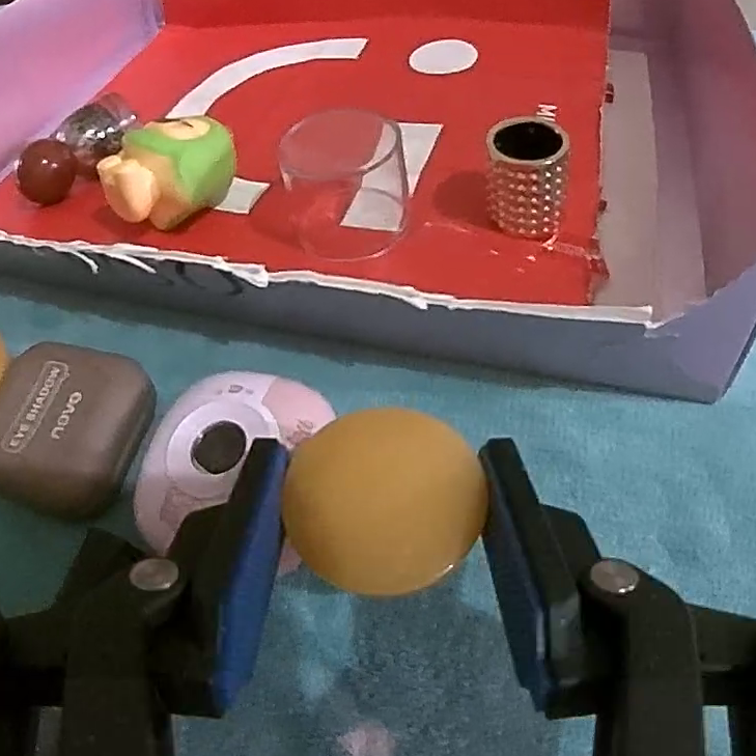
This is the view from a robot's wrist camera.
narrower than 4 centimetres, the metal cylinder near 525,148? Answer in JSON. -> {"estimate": true}
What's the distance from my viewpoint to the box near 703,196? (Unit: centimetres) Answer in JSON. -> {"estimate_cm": 19.6}
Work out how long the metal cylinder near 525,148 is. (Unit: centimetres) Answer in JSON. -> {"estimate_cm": 3.8}
